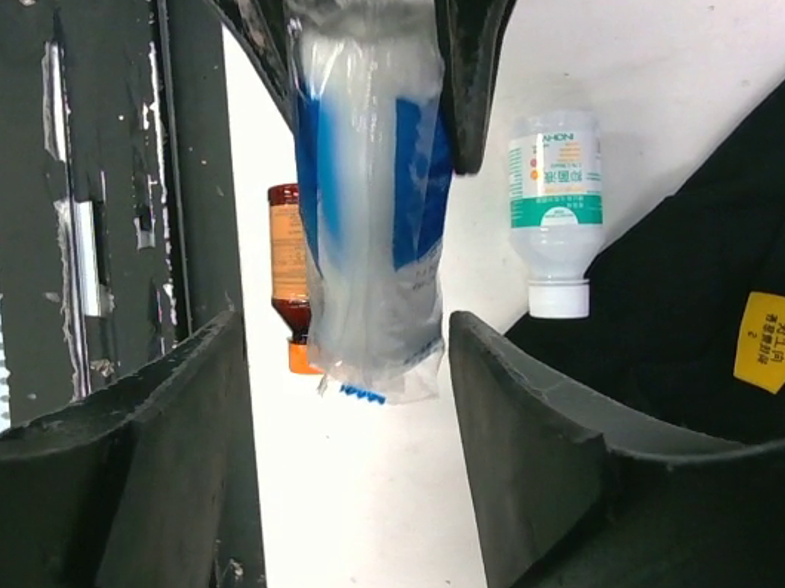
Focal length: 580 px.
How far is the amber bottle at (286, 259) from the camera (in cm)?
29.9
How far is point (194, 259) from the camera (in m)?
0.35
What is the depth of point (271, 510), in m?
0.34
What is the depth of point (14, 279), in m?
0.35
